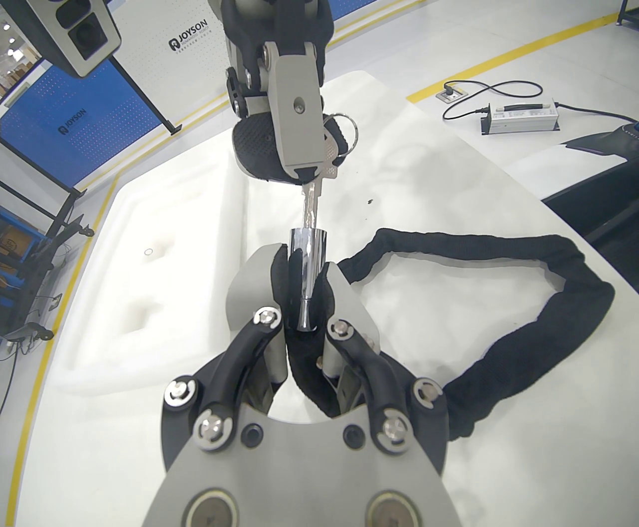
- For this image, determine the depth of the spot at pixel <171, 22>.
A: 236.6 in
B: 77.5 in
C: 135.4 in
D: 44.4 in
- B
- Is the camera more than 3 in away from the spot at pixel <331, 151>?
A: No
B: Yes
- B
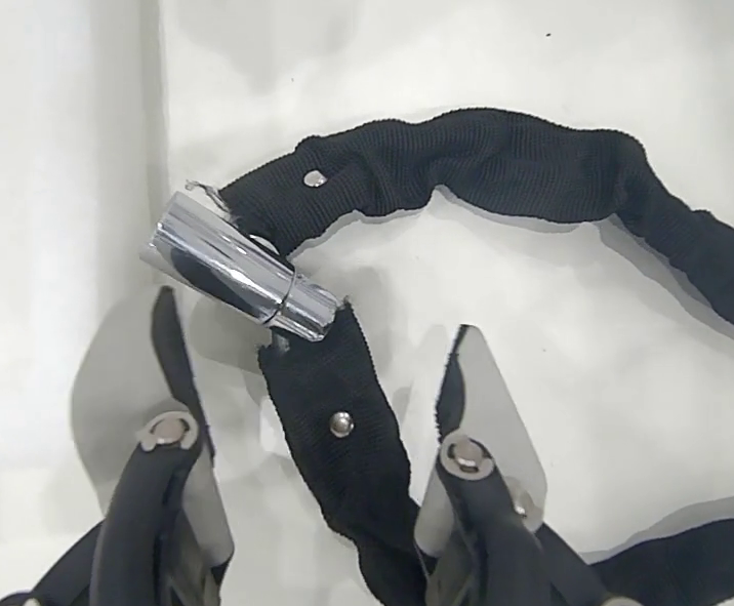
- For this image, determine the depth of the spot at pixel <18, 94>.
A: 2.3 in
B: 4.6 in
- B
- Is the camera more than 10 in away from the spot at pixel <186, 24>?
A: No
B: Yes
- A
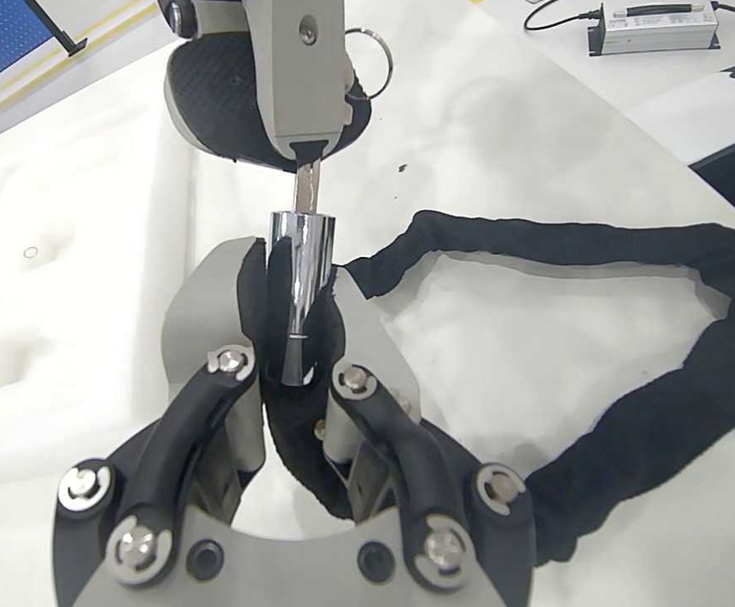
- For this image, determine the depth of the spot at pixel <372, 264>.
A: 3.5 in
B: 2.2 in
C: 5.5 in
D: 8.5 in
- D
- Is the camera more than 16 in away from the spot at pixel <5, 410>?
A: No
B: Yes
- A
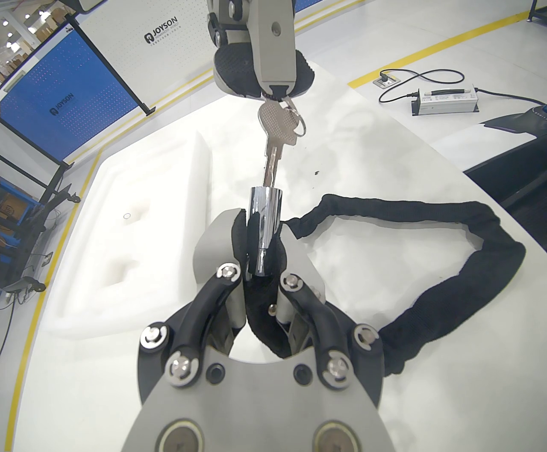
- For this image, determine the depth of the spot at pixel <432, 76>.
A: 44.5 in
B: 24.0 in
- A
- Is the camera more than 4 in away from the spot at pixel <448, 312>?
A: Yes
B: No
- A
